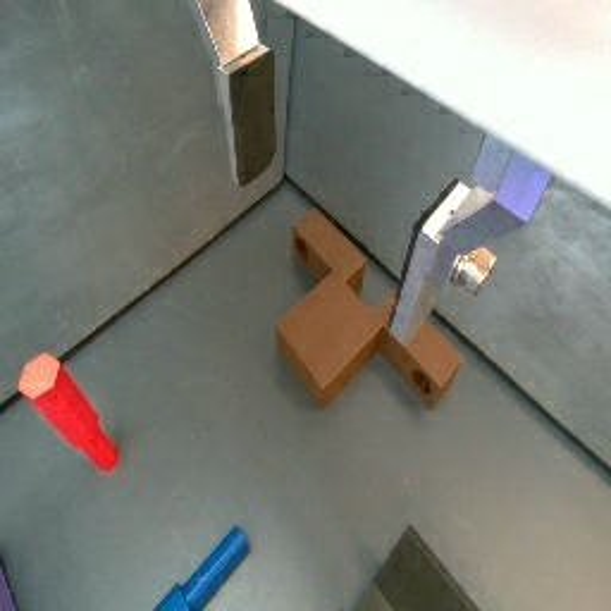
Question: how far is it the spot at [144, 199] to the spot at [44, 122]
a) 17 in
b) 8 in
c) 3 in
d) 2 in
Answer: c

Question: how far is it the spot at [70, 402] to the spot at [426, 137]
a) 13 in
b) 24 in
Answer: a

Question: how far is it the spot at [270, 411] to the spot at [569, 542]
a) 9 in
b) 6 in
Answer: a

Question: How far back from the lens is the spot at [270, 411]?
a) 12 in
b) 8 in
c) 19 in
Answer: a

Question: In this picture, how far from the camera is the spot at [569, 542]?
a) 10 in
b) 2 in
c) 3 in
d) 6 in
Answer: a

